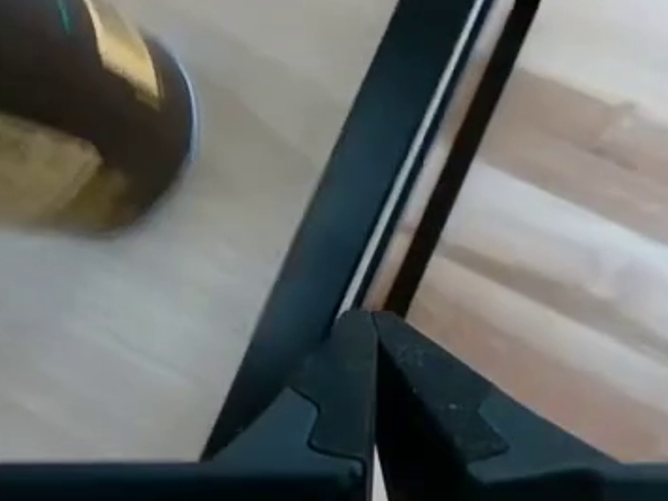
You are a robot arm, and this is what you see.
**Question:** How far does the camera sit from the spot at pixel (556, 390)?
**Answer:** ~25.8 cm.

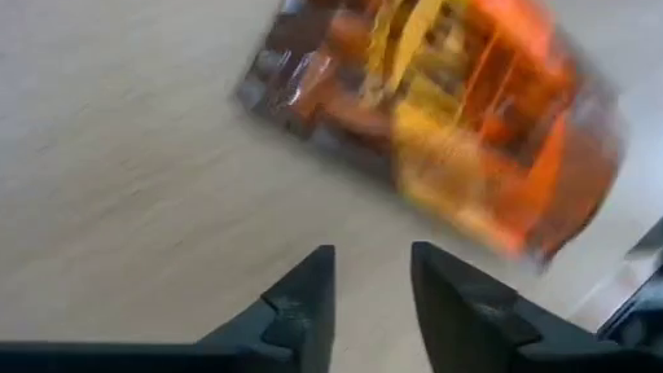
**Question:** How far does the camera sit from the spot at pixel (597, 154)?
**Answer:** ~14.5 cm.

